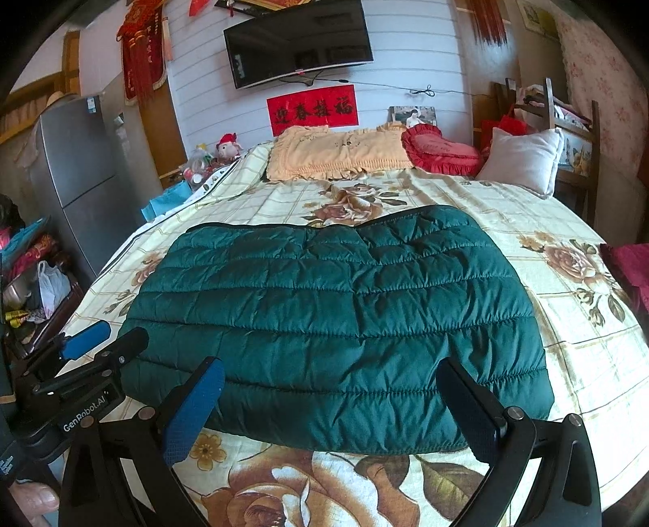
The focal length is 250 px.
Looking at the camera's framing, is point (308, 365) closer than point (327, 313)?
Yes

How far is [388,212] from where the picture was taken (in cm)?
52.2

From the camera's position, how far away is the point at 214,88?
1038 mm

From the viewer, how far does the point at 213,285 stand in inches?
9.15

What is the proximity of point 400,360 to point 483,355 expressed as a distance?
6.3 centimetres

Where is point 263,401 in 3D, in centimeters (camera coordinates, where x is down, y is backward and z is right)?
(8.0, -16.0, -4.5)

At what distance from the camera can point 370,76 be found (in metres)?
0.94

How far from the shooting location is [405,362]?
16.3cm

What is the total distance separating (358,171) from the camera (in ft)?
3.25

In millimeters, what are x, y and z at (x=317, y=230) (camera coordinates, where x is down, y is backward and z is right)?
(-74, -318, -12)

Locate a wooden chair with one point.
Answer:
(594, 152)

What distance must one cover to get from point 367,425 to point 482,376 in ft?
0.28

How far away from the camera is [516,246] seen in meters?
0.37

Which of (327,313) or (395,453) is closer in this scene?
(395,453)

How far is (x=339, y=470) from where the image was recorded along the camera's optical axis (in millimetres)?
167

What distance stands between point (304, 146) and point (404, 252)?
3.409 feet

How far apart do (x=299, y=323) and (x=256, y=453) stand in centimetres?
13.3

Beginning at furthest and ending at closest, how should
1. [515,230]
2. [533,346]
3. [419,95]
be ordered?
[419,95]
[515,230]
[533,346]
